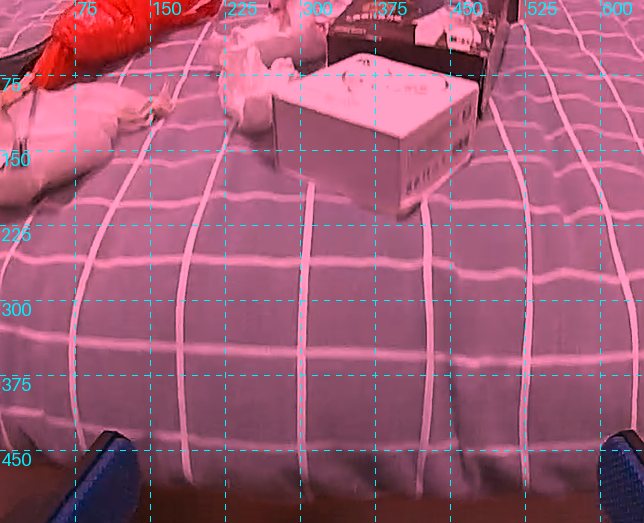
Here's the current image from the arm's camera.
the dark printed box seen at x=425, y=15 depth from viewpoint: 302 mm
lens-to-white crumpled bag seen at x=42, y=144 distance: 256 mm
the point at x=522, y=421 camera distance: 209 mm
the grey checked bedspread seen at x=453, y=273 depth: 224 mm
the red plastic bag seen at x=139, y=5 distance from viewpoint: 372 mm
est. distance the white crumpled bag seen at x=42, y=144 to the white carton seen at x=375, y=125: 164 mm
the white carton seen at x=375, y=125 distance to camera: 222 mm
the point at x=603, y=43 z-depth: 387 mm
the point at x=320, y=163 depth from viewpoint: 251 mm
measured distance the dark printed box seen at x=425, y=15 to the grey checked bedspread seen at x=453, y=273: 167 mm
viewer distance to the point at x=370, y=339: 213 mm
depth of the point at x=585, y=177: 267 mm
